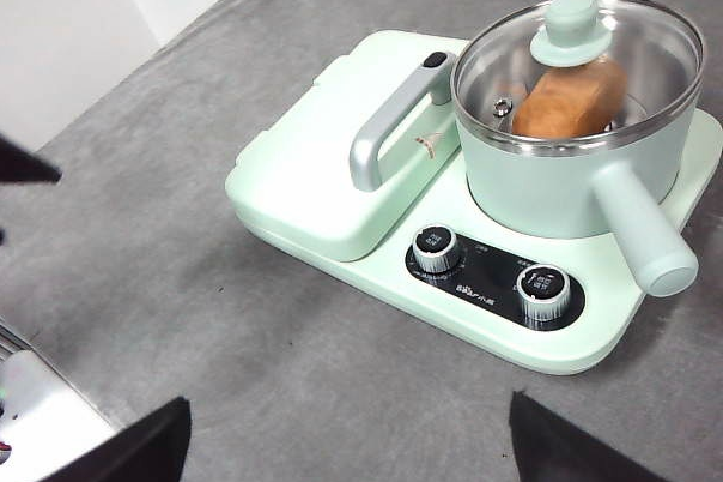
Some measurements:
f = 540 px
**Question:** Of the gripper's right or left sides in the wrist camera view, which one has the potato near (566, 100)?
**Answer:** Right.

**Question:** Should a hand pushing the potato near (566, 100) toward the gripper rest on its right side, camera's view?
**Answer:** Yes.

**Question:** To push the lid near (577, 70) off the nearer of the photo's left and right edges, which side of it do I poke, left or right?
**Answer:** Left.

